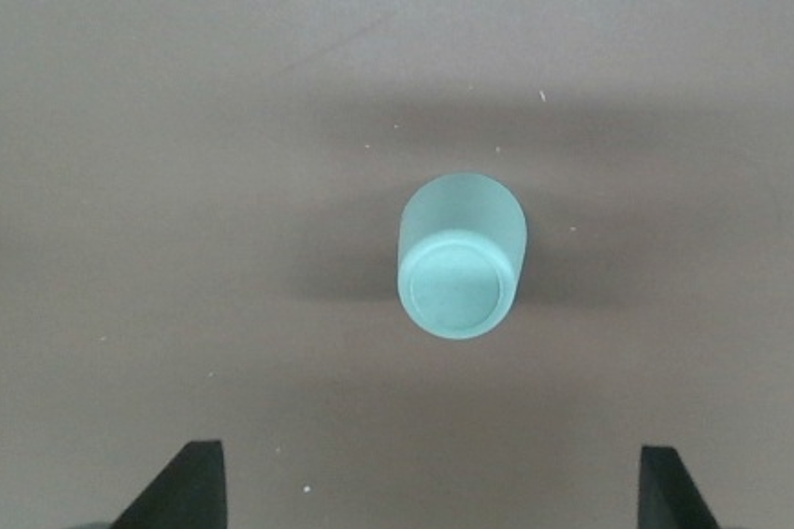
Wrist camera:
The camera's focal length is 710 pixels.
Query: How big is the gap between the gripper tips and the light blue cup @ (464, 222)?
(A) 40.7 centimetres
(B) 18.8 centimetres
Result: B
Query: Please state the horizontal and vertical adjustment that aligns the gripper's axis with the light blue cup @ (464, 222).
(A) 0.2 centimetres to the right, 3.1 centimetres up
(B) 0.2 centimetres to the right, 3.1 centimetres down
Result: A
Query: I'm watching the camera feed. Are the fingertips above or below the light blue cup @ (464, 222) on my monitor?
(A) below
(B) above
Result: A
